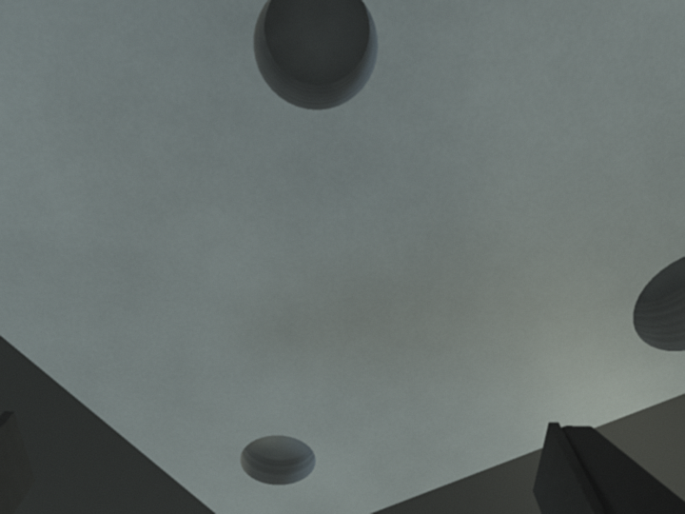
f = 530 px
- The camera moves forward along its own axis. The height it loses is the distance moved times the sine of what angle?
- 59°
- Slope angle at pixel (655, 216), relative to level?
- 0°
